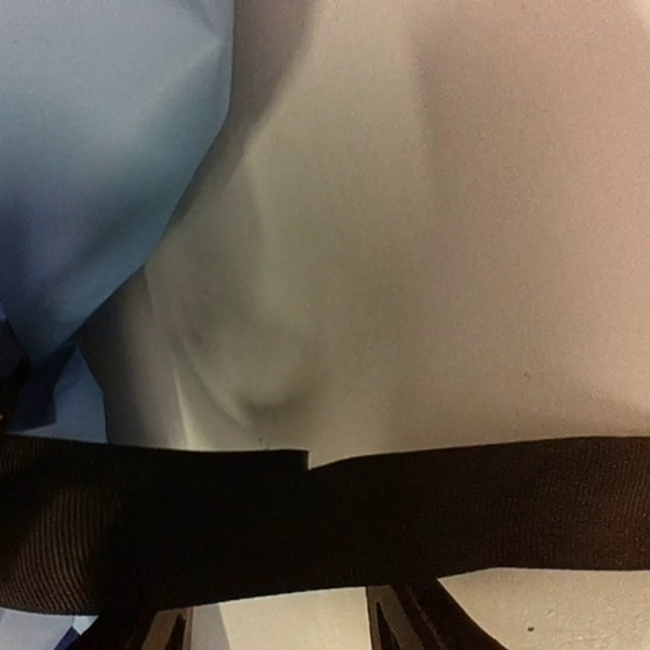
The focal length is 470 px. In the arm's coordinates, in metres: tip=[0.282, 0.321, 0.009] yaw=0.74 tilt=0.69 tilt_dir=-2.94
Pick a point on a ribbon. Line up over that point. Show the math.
Ribbon: pixel (397, 520)
Where the gripper would land: (321, 532)
Gap right in the image ≈ 0.023 m
Gap up in the image ≈ 0.016 m
Image right, in the arm's axes = (cos(yaw), sin(yaw)) = (cos(0.74), sin(0.74)) = (0.738, 0.674)
Image up, in the arm's axes = (-sin(yaw), cos(yaw)) = (-0.674, 0.738)
Move = gap right × image right + gap up × image up = 0.023 × (0.738, 0.674) + 0.016 × (-0.674, 0.738) = (0.006, 0.027) m
New position = tip + move = (0.282, 0.321) + (0.006, 0.027) = (0.288, 0.348) m
Distance to move = √(0.006² + 0.027²) = 0.028 m
Lined up before the move (within 0.02 m)? 0.028 ≥ 0.02, so no
